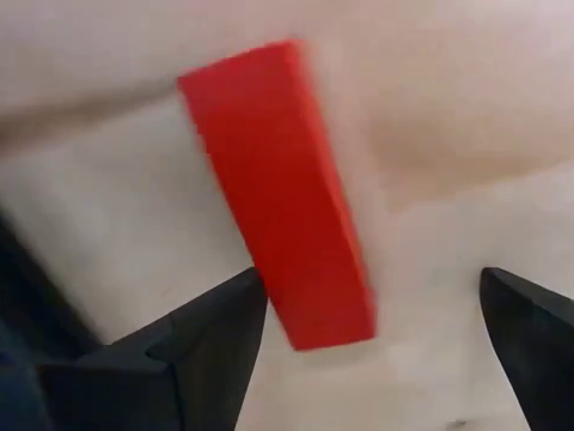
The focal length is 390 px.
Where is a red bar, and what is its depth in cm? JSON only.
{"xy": [281, 190], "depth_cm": 9.1}
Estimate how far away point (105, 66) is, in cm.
9.9
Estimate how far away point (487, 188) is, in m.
0.107
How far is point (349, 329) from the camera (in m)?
0.110
